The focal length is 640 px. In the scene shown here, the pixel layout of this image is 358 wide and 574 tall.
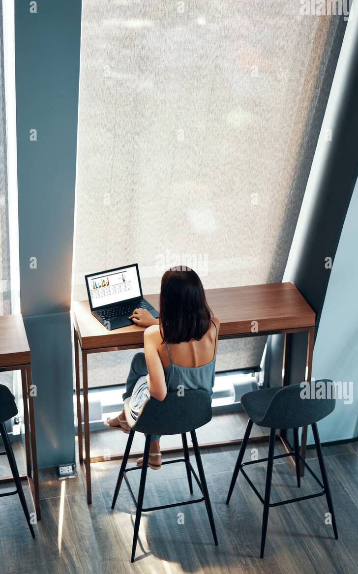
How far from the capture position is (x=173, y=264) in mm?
3783

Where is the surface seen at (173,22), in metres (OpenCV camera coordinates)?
(-0.02, -1.25, 3.04)

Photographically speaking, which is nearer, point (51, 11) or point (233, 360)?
point (51, 11)

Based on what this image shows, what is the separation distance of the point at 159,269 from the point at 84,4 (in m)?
1.50

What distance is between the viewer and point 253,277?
156 inches

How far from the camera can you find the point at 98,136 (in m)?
3.23

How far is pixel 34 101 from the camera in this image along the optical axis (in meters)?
2.90

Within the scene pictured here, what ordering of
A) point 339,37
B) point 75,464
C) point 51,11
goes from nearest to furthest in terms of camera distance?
point 51,11, point 339,37, point 75,464

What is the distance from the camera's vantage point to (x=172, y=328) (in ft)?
9.83

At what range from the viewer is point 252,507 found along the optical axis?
3.56m

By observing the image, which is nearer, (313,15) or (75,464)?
(313,15)

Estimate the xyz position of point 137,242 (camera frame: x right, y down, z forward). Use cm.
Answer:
(-23, -25, 365)

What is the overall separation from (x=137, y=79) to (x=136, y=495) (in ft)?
7.28

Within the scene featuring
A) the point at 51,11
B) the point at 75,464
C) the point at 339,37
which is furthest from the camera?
the point at 75,464

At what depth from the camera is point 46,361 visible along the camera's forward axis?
11.8ft

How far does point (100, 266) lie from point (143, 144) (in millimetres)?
754

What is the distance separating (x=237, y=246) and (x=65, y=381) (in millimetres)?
1274

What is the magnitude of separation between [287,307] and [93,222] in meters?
1.19

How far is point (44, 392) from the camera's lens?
12.0ft

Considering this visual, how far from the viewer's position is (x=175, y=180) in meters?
3.50

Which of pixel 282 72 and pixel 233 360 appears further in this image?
pixel 233 360

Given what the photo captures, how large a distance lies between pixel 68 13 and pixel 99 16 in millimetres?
206

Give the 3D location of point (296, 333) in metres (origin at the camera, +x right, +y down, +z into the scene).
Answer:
(0.70, 0.28, 3.85)
